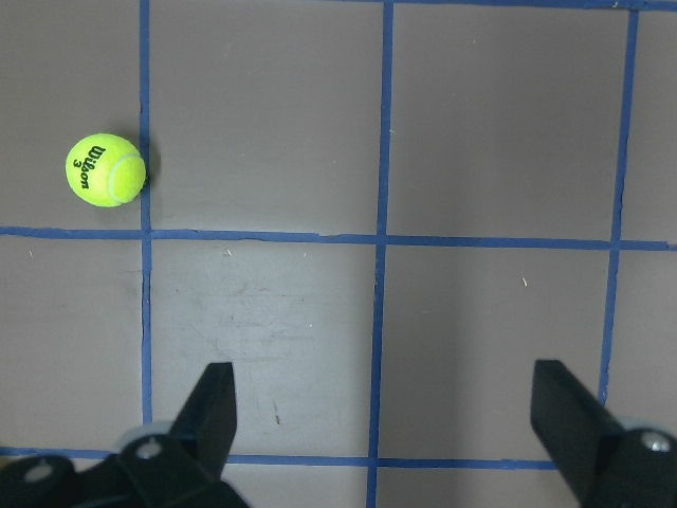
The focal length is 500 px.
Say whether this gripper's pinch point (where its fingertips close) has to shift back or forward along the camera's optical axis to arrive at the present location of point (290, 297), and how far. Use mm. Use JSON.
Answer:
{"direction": "forward", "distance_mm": 350}

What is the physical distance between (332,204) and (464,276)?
0.154 metres

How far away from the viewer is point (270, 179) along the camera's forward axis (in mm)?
498

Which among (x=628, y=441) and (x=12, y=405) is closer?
(x=628, y=441)

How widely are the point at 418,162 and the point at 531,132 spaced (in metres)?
0.117

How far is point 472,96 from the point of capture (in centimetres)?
49.2

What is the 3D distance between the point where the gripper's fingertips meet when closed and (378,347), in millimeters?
361

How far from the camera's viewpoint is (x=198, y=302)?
509 millimetres

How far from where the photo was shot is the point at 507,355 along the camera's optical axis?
1.695 feet

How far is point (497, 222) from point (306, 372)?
25.0cm

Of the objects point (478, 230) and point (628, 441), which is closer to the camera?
point (628, 441)

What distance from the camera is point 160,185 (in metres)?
0.497

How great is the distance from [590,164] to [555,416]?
1.440 feet

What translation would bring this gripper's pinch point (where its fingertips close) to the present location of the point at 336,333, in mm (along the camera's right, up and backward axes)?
(-22, -46, -354)

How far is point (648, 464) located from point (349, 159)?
42.9 cm

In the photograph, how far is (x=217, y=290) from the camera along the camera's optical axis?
19.99 inches

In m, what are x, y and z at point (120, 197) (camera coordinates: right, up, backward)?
(-0.208, 0.050, -0.452)

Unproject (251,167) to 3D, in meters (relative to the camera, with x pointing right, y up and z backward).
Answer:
(-0.096, 0.085, -0.497)

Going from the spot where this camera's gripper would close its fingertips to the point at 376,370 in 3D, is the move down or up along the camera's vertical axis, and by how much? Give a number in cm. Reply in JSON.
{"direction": "down", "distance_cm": 8.6}

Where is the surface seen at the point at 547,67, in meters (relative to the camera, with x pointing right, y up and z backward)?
(0.198, 0.183, -0.490)

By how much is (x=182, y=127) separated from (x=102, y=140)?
7.8cm

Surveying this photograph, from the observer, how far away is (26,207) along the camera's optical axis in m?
0.498

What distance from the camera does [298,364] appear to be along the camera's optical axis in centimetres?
51.6

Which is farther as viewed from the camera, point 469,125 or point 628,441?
point 469,125

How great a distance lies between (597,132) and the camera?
1.627 ft
